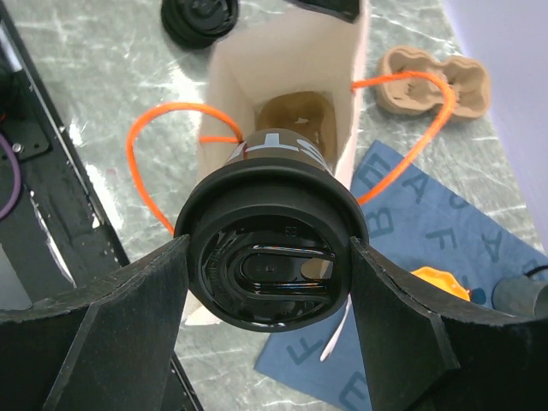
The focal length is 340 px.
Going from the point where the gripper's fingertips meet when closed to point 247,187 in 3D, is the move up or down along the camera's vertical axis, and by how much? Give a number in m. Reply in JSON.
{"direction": "up", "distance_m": 0.025}

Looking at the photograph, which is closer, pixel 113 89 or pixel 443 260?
pixel 113 89

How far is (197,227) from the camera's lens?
13.5 cm

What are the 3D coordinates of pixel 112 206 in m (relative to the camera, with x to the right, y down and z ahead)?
(-0.240, 0.004, 0.479)

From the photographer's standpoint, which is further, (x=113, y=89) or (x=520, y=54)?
(x=520, y=54)

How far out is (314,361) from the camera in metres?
0.534

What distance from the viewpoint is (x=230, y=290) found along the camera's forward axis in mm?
147

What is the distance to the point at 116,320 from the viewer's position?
83 millimetres

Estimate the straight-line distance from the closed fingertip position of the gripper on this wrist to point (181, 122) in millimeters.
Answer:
414

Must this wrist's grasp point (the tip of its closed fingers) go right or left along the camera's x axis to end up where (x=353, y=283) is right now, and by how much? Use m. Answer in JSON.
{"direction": "right", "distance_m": 0.035}

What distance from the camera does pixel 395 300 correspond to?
0.286 feet

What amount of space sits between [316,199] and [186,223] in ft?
0.182

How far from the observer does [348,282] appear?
14.1 cm

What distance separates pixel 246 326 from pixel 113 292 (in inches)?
3.26

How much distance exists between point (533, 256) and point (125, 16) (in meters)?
0.848

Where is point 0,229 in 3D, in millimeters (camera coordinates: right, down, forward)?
(-369, 34, 438)

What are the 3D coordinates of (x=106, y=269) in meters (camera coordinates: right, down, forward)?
(-0.244, 0.092, 0.470)

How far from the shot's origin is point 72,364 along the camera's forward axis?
66 millimetres

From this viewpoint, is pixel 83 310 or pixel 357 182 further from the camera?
pixel 357 182

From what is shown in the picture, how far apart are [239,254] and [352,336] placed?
0.480 metres

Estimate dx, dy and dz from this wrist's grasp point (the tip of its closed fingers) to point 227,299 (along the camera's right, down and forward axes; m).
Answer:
(-0.018, 0.024, 0.001)

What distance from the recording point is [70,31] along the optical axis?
47.9 centimetres

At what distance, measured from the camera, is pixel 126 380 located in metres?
0.088

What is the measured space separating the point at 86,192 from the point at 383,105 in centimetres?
47.4

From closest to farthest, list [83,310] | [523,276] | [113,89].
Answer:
[83,310] → [113,89] → [523,276]

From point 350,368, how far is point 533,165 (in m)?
0.510

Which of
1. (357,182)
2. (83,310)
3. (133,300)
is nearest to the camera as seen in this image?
(83,310)
